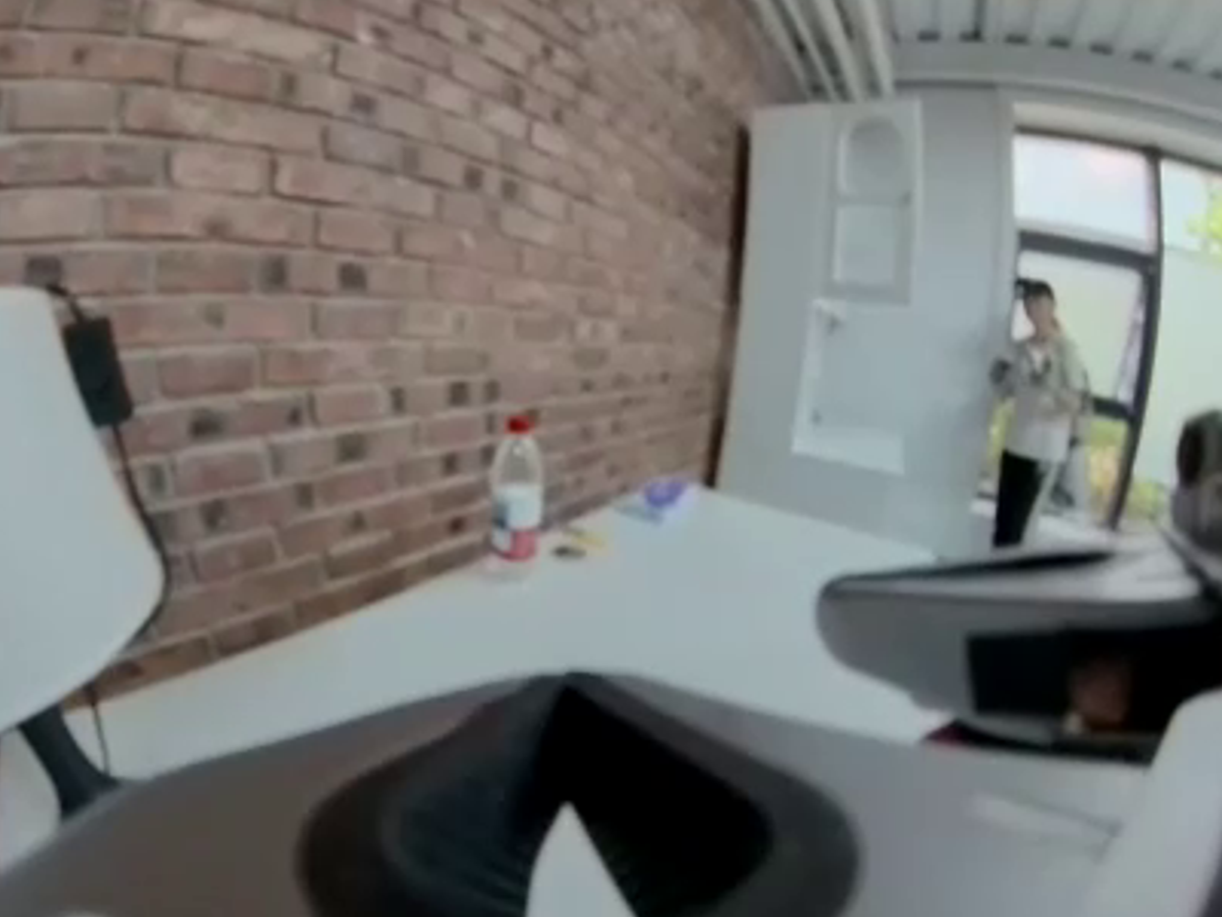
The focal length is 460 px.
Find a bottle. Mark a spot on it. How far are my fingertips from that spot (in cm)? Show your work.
Where the fingertips would meet: at (588, 658), depth ≈ 11.0 cm
Bottle: at (514, 466), depth ≈ 56.9 cm
Forward = object depth - fingertip depth = 56.9 - 11.0 = 45.9 cm
Right of the fingertips ≈ -6.0 cm
Down from the fingertips ≈ -2.9 cm
Straight-line distance = √(forward² + right² + down²) = √(45.9² + (-6.0)² + (-2.9)²) = 46.4 cm
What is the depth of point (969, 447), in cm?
182.3
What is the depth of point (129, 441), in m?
0.394
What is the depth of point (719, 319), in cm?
148.5
